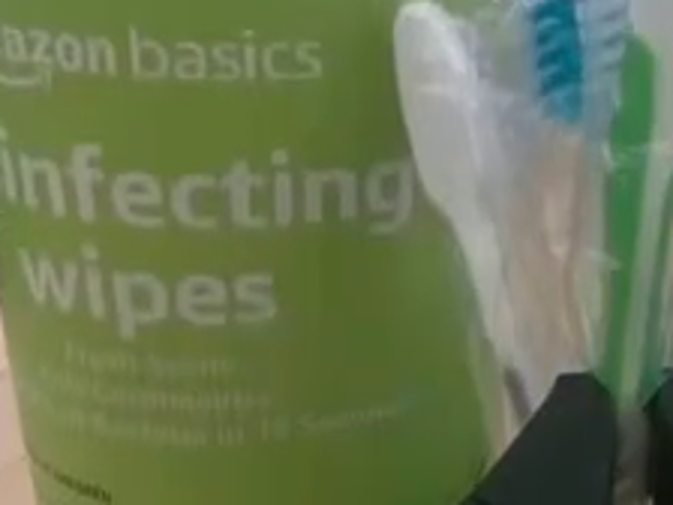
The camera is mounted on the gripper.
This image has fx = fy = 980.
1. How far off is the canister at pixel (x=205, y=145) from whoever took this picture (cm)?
Its depth is about 15.2 centimetres.
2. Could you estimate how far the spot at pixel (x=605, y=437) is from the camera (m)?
The spot at pixel (x=605, y=437) sits about 0.083 metres away.
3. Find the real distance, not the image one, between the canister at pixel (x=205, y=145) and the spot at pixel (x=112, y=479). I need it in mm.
The distance is about 69 millimetres.
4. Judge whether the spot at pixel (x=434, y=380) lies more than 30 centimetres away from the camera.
no
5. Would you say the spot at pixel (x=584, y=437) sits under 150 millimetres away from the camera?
yes
